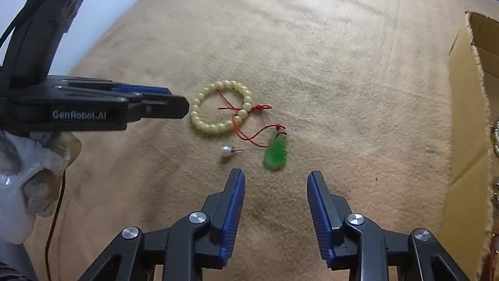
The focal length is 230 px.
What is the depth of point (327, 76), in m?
0.205
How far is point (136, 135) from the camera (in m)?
0.208
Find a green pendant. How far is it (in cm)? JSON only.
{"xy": [276, 154], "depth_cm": 17.1}
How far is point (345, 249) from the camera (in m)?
0.062
